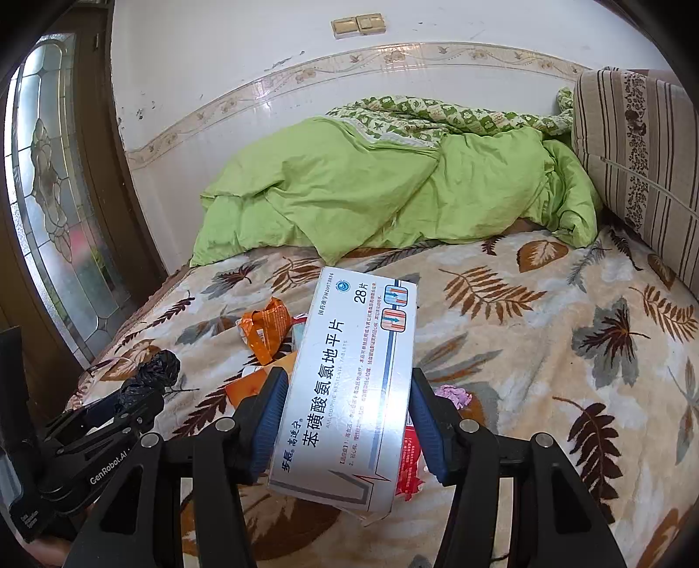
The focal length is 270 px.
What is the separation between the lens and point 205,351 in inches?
13.55

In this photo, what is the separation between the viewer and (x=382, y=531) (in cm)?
13.2

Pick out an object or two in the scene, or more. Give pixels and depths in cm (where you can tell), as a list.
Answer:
- long white medicine box (350, 385): 10.3 cm
- striped cushion (638, 157)

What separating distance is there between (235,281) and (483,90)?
96.4 centimetres

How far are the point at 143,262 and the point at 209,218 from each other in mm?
500

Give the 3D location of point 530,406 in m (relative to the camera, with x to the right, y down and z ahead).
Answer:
(0.165, 0.093, 0.183)

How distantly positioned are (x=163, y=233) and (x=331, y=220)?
3.028ft

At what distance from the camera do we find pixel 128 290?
80.3cm

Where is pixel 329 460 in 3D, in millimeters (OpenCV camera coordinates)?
(-6, 59, 87)

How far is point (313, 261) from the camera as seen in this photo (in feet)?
1.779

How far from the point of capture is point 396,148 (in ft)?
1.686

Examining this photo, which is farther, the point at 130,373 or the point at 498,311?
the point at 130,373

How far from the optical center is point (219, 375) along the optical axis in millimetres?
307

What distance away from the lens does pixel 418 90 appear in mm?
638

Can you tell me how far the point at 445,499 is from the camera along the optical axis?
142mm

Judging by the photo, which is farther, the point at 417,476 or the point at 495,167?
the point at 495,167

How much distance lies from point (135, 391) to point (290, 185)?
0.501 m
